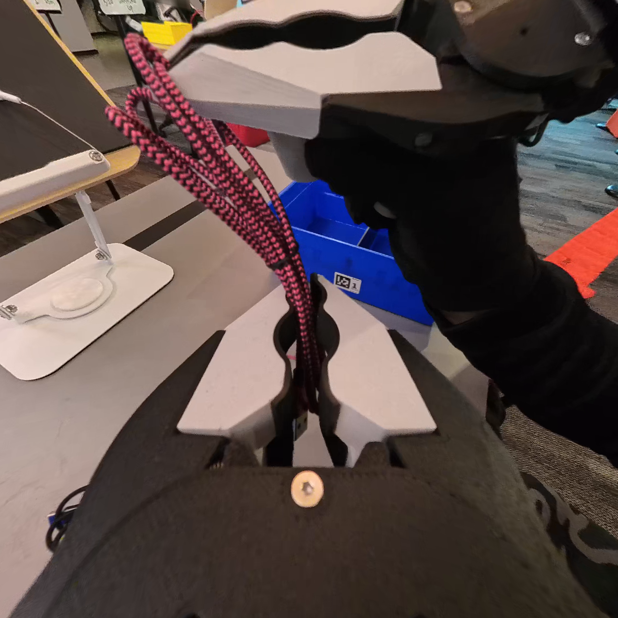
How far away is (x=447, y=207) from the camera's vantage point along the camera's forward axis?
12.3 centimetres

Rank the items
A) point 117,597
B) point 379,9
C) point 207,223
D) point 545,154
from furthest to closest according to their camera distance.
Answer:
1. point 545,154
2. point 207,223
3. point 379,9
4. point 117,597

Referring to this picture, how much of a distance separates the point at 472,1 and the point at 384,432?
146 millimetres

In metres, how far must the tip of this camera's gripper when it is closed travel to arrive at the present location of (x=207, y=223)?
0.448

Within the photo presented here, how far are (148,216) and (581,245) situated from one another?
1.834m

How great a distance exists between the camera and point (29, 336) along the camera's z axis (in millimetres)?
339

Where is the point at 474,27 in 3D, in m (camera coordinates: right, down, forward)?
(0.056, -0.096, 0.088)

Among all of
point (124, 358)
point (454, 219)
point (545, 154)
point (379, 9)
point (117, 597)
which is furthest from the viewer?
point (545, 154)

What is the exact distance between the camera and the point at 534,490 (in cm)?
28.5

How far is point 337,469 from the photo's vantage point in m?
0.052

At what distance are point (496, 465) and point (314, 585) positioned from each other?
0.146 feet

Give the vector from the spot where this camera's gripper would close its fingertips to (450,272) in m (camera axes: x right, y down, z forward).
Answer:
(0.085, -0.007, 0.004)

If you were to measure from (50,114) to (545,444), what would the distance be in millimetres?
1492

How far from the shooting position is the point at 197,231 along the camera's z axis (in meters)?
0.502

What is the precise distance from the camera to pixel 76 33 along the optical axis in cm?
386.2

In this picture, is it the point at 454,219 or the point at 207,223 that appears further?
the point at 207,223

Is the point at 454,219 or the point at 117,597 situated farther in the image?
the point at 454,219

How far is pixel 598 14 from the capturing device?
90 millimetres

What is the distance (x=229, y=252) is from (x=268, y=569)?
1.538 ft

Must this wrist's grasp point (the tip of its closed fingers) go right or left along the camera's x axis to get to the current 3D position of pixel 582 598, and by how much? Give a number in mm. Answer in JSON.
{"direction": "right", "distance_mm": 42}

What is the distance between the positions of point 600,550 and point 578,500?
0.905m

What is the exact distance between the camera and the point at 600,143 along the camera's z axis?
3019mm

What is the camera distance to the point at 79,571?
40mm

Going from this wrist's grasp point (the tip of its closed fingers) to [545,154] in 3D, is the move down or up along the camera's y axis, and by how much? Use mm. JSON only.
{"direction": "up", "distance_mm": 1616}

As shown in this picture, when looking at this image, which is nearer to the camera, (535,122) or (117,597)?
(117,597)

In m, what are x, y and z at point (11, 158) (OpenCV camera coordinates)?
(-0.292, -0.148, 0.254)

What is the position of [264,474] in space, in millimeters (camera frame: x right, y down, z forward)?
(-9, 33, 51)
